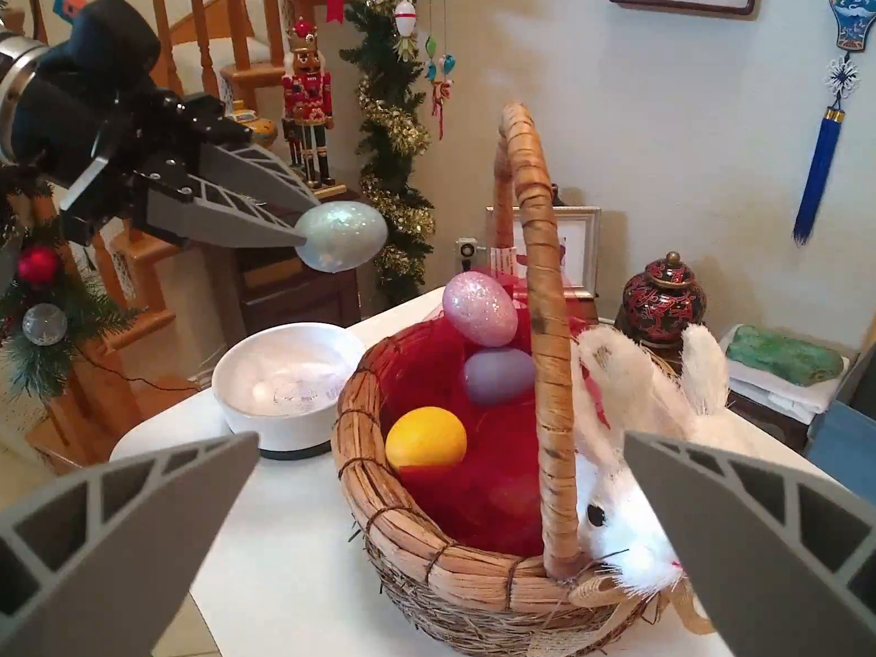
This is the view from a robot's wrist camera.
Prompt: I'm curious how wide the egg at [424, 438] is. (in m) Digits only.
Response: 0.044

Prompt: i need the depth for the egg at [424, 438]
(in m) Digits only.
Response: 0.285

